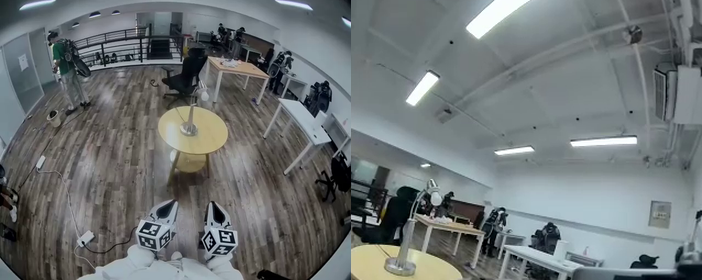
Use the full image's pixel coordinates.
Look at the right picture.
(1) How far does the camera sit from point (460, 153), in m?
Solution: 5.12m
(2) As seen in the photo, which lies farther from the camera: the lamp seen at (406, 244) or point (583, 193)?
Solution: Point (583, 193)
(3) Range to point (551, 163), in m?
Solution: 5.23m
(4) Guess how far point (545, 109) is from the lens. Give it in m.
Solution: 3.76m
(5) checking depth order, point (395, 251) or point (445, 73) nearer the camera?
Solution: Point (395, 251)
(6) Is point (590, 155) less than 2m from the camera? (Y/N)
Solution: N
(7) Say how far point (551, 163) is from the lamp seen at (406, 244). Give it in m.
Solution: 4.91m
